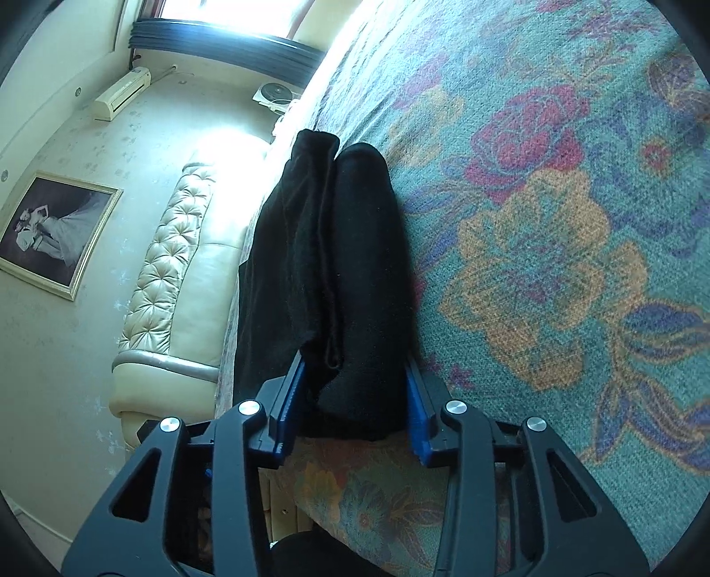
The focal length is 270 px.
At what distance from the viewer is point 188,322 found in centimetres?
112.2

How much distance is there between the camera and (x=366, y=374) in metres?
0.100

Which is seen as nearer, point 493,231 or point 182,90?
point 493,231

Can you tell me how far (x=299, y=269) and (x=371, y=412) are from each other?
0.075 metres

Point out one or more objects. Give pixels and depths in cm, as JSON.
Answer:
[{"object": "bedspread", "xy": [576, 221], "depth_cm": 5.8}, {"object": "padded cream headboard", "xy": [177, 249], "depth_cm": 125.1}, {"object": "pants", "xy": [351, 266], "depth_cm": 12.6}]

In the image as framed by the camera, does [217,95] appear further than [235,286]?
Yes

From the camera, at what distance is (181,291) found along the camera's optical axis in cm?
116.8

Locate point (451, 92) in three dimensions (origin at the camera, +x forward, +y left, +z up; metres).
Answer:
(0.123, -0.056, 0.117)

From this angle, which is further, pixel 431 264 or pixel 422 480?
pixel 431 264

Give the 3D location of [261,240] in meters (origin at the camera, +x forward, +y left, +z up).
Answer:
(0.192, 0.071, 0.037)

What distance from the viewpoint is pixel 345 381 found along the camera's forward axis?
0.101 metres

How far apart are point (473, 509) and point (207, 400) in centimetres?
129.0

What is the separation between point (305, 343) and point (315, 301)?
2.0cm

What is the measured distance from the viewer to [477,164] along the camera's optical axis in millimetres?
100

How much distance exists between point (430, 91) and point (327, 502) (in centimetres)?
27.9

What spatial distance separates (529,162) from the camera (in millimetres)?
75

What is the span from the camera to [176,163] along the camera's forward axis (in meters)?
1.673

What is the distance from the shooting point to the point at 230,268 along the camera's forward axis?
1.277 metres
